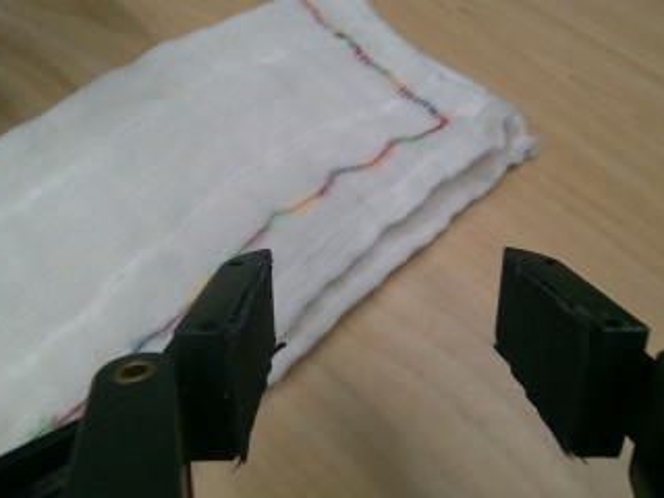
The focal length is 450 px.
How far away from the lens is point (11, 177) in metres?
0.170

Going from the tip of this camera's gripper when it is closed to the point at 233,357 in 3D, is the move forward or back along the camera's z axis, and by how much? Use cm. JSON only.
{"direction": "back", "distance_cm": 4.3}

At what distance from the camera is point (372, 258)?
6.61 inches

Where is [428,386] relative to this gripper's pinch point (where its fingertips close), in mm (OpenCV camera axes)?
(19, 39, 36)

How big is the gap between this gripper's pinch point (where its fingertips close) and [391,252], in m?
0.058

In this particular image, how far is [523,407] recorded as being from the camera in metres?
0.146

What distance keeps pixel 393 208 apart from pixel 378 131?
4.2 cm

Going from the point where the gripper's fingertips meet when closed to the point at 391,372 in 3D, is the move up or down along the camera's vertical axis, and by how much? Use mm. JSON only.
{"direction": "down", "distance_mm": 35}

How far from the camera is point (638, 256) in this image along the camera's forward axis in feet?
0.588

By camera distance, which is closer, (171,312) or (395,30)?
(171,312)

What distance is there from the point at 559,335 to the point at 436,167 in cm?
12.4

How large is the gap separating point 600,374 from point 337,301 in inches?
3.88

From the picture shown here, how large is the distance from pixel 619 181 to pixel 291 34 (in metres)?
0.171

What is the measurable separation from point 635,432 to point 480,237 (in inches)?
4.64

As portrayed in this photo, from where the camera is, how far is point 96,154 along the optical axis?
0.174 m

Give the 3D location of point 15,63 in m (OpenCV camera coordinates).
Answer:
(-0.148, -0.087, 0.215)

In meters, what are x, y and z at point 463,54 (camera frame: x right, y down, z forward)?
(0.071, -0.104, 0.240)

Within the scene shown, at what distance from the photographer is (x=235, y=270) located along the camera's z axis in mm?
91

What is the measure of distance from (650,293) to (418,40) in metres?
0.169

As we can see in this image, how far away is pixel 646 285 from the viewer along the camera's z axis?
0.172 metres

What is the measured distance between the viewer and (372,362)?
15.2 cm

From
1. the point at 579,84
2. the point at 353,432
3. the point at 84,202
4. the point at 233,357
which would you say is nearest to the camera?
the point at 233,357

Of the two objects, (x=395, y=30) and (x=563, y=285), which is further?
(x=395, y=30)

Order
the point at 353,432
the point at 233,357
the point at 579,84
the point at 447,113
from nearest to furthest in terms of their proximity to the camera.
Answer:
1. the point at 233,357
2. the point at 353,432
3. the point at 447,113
4. the point at 579,84

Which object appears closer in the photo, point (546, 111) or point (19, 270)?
point (19, 270)

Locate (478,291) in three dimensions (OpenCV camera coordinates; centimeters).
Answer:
(5.5, 1.6, 16.7)

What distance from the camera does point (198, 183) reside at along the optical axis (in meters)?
0.169
